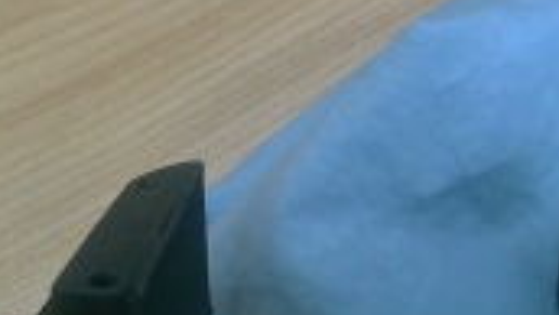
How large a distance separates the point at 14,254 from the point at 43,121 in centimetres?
3.0

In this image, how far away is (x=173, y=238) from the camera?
84mm

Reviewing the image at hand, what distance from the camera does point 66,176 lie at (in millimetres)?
155

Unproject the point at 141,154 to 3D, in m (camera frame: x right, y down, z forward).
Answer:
(-0.030, -0.001, 0.157)

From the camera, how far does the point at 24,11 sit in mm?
169

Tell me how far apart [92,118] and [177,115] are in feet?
0.062

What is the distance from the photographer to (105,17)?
0.555 ft

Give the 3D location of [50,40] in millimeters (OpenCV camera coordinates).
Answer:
(-53, -27, 167)

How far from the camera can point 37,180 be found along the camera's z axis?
15.4cm

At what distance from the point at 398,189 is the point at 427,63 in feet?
0.069

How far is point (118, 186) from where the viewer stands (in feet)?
0.506

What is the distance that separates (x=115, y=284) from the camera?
72 mm

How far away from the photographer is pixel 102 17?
6.66 inches

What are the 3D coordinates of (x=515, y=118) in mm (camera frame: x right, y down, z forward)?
(33, -5, 96)

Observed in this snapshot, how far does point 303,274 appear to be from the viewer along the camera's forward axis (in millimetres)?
91
